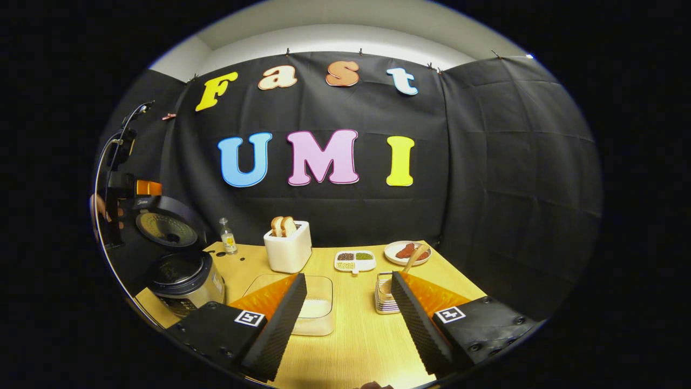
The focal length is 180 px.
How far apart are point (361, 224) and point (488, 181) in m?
0.803

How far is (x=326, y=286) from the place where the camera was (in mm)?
482

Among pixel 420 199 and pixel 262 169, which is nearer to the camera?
pixel 262 169

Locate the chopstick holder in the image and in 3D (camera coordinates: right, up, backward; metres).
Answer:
(384,294), at (0.088, -0.247, -0.330)

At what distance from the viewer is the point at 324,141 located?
839 mm

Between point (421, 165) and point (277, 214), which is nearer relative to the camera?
point (277, 214)

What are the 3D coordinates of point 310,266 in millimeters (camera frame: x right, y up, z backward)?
(-138, -297, -611)

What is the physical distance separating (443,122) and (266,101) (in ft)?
3.727

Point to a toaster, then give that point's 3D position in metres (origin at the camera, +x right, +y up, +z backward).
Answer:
(289,246), at (-0.191, -0.179, -0.538)

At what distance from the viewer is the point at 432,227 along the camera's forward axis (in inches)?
39.83

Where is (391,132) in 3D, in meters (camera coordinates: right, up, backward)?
(0.260, 0.427, -0.891)

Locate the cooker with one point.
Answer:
[186, 278]

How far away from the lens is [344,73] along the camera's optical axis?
2.572 ft

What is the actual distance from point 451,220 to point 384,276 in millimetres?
816

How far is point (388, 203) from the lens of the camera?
939 millimetres

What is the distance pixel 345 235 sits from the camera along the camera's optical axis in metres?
0.921

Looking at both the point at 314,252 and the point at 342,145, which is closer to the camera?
the point at 314,252

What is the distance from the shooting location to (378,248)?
2.492 feet

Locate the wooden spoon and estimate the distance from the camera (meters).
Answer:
(412, 259), 0.392 meters

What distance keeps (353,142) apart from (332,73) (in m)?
0.539

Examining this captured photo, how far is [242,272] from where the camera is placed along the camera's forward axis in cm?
51.7
